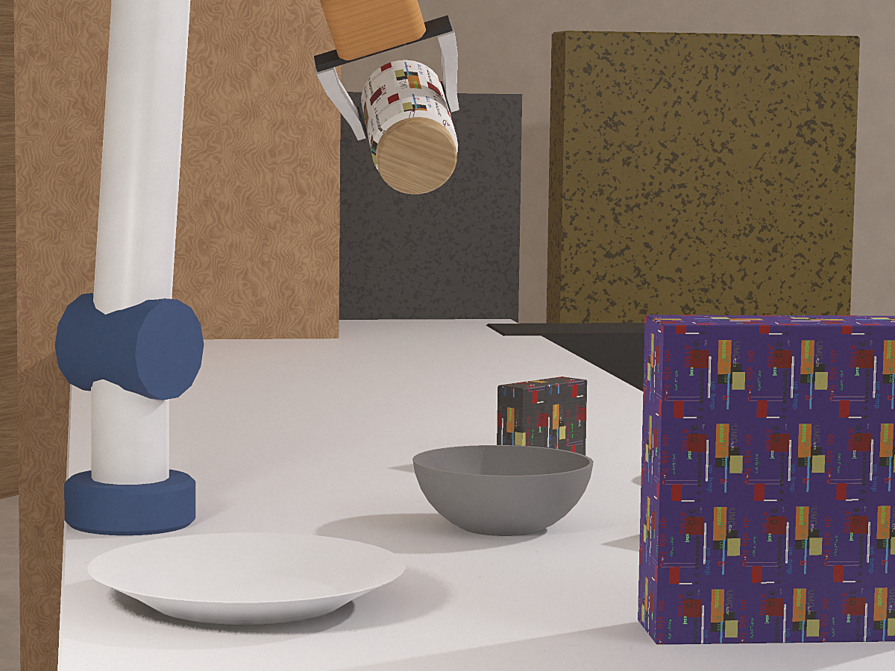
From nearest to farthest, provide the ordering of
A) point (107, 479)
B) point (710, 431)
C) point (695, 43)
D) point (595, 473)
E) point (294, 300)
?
point (710, 431), point (107, 479), point (595, 473), point (294, 300), point (695, 43)

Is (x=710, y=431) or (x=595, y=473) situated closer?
(x=710, y=431)

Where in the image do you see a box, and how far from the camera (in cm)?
(544, 414), 186.9 cm

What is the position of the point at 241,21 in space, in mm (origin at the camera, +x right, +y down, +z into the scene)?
(-266, -406, 2756)

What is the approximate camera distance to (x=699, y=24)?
518.0cm

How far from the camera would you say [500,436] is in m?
1.87

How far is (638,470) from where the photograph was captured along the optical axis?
6.144ft

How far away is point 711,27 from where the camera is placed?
16.950ft

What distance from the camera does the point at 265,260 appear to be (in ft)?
9.18

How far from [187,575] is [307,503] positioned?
11.39 inches

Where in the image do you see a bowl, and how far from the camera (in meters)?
[503, 494], 1.548 meters

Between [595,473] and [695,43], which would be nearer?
[595,473]

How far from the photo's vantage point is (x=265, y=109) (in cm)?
277.4

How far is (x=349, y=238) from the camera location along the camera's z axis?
304.3 centimetres

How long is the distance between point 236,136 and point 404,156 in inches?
38.95

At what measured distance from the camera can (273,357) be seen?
2619 millimetres

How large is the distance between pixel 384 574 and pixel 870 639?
310mm

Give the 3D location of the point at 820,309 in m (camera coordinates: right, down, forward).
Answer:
(0.734, -0.052, 4.198)

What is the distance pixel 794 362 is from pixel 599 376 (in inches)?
47.74
